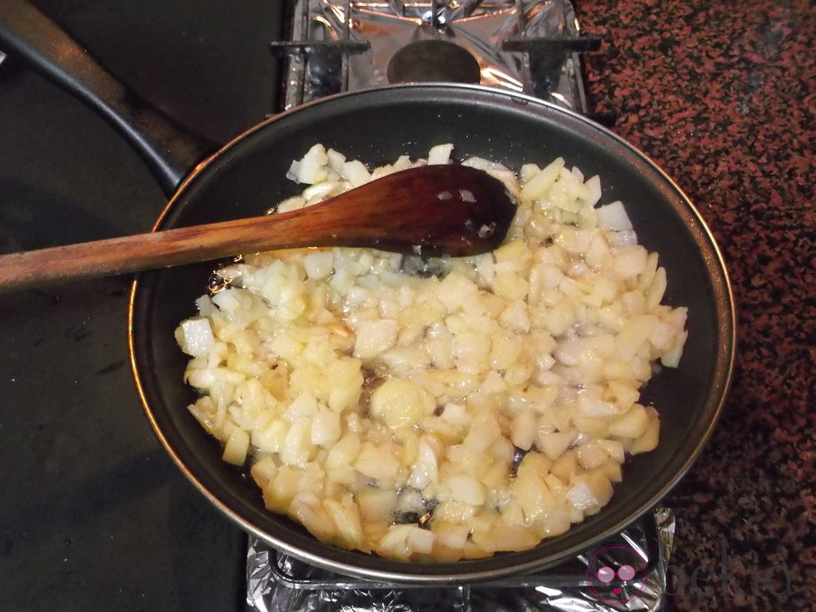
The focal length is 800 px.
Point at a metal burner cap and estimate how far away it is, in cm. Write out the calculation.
Location: (433, 63)
Edges: (388, 62), (478, 64)
Size in pixels = sqrt((478 - 388)**2 + (64 - 62)**2) = 90 px
Physical size ~ 5.1 cm
Depth = focal length * physical size / size in pixels = 800 * 5.1 / 90 = 45.3 cm
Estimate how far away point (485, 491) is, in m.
0.340
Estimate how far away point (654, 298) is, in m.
0.386
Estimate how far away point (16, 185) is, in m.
0.468
